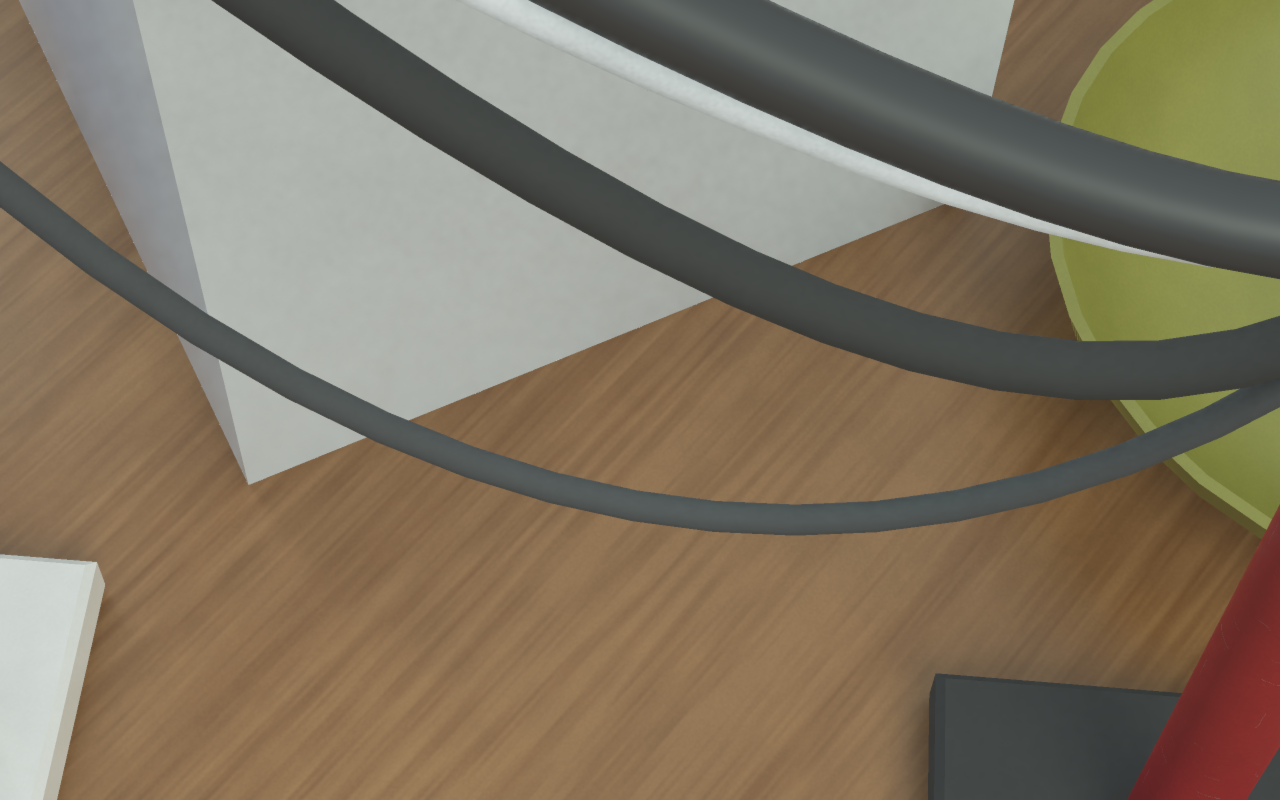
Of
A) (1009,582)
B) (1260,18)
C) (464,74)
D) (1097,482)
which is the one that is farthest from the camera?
(1260,18)

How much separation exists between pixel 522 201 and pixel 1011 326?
0.461 feet

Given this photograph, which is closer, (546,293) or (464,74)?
(464,74)

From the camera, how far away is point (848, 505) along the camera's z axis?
1.288 feet

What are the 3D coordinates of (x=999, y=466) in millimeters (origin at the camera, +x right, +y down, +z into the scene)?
(87, 16, 565)

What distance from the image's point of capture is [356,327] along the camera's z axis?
0.526 meters

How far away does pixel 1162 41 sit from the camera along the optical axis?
1.937ft

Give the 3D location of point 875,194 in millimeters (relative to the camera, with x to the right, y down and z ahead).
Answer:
(59, -51, 586)

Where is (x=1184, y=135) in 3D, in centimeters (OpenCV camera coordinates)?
(13.9, -6.8, 59.9)

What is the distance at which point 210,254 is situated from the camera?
0.480 meters

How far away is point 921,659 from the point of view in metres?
0.537

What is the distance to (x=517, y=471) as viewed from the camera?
0.388 m

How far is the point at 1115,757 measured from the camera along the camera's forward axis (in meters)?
0.509

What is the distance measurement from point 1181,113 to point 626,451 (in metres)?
0.169

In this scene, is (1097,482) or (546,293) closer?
(1097,482)

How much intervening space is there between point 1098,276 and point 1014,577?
0.255 feet

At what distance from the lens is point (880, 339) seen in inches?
13.45

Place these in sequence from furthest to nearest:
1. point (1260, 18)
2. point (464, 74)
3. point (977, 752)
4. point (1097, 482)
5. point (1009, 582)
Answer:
point (1260, 18) > point (1009, 582) > point (977, 752) > point (464, 74) > point (1097, 482)

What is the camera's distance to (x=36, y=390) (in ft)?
1.871

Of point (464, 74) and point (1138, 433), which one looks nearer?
point (464, 74)

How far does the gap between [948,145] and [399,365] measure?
0.266m

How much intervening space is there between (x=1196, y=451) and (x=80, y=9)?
0.272 m

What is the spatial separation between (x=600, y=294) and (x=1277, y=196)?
26.8 centimetres
